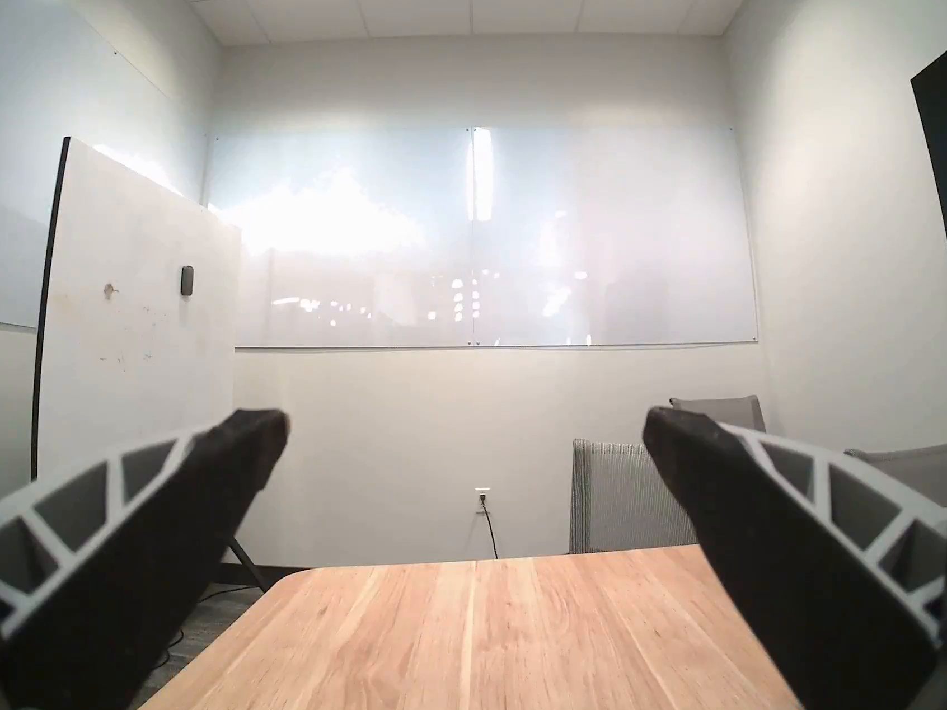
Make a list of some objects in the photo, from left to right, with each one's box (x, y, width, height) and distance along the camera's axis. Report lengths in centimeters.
1. wall-mounted whiteboard: [32, 139, 207, 340]; 194.0 cm
2. wall-mounted whiteboard: [209, 126, 548, 222]; 291.9 cm
3. gray mesh chair: [569, 439, 127, 114]; 119.9 cm
4. gray mesh chair: [669, 394, 97, 37]; 256.9 cm

